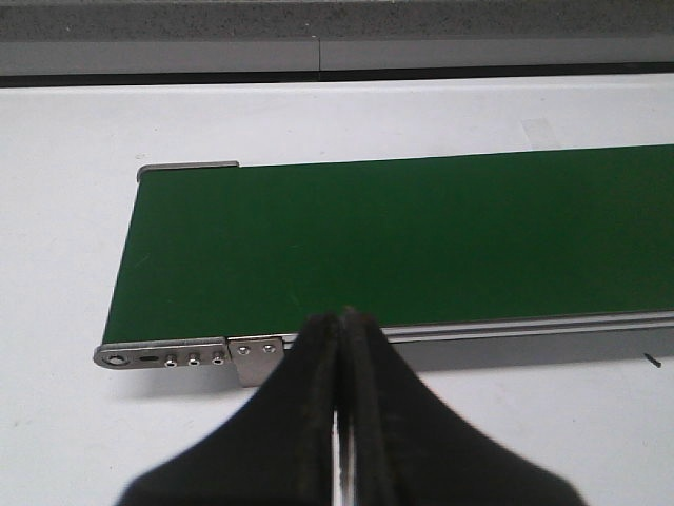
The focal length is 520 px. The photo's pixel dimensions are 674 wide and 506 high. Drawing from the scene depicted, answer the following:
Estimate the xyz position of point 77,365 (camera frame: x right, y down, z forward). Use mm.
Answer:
(-189, 99, 379)

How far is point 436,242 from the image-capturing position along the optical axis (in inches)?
14.30

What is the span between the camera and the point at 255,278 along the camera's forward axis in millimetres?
345

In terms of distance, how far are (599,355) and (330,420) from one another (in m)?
0.364

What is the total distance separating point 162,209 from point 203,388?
133mm

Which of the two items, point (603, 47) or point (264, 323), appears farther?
point (603, 47)

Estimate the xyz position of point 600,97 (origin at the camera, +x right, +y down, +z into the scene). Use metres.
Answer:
(0.291, -0.146, 0.577)

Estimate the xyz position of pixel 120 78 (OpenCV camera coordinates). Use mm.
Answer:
(-246, -171, 590)

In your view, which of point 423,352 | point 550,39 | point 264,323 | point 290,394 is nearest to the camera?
point 290,394

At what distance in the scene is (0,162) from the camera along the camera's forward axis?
1.669ft

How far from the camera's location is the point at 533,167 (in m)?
0.411

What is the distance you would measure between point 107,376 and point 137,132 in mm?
267

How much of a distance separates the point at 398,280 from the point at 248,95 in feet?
1.084

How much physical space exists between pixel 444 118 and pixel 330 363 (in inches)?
19.48

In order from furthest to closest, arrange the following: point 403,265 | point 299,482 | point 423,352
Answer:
point 423,352 → point 403,265 → point 299,482

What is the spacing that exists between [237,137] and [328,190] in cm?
18.1

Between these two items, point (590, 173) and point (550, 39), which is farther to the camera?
point (550, 39)

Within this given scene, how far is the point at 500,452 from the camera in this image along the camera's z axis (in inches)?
2.64

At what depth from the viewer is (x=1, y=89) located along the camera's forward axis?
0.581 meters

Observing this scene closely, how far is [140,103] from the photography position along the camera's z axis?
56.7 cm

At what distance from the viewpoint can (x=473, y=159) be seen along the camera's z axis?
416 millimetres

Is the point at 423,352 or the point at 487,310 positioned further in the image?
the point at 423,352

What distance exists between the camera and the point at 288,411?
7.7 cm
